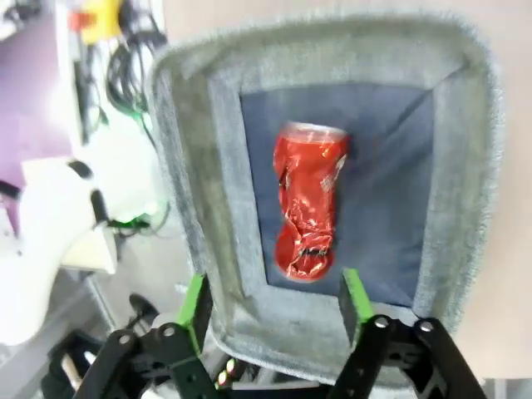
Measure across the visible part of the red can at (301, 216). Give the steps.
Physical size ≈ 13.3 cm
Opposite edges: (292, 279), (316, 124)
Apparent size = √((316 − 292)² + (279 − 124)²) = 157 px
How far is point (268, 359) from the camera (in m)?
0.277
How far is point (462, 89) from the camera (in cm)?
16.7
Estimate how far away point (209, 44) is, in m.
0.174
